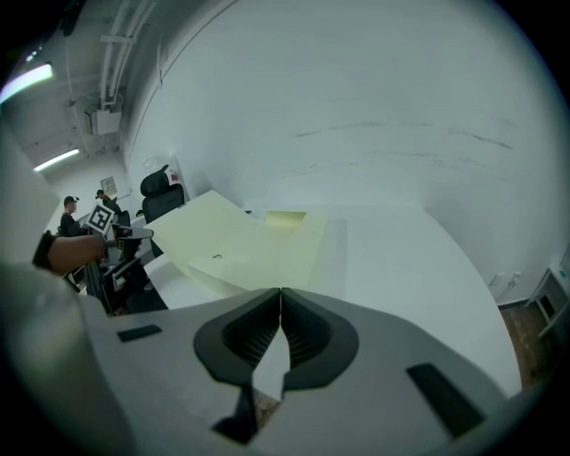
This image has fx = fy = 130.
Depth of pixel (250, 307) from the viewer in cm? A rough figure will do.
8 cm
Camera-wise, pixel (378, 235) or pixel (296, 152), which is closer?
pixel (378, 235)
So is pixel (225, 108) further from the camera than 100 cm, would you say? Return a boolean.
false
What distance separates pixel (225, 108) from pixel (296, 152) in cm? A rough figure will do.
50 cm
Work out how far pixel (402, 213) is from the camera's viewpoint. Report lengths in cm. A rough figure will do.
39 cm
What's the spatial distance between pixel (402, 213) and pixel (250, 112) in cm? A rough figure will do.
78 cm
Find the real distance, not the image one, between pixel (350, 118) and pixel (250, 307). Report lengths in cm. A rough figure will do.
60 cm
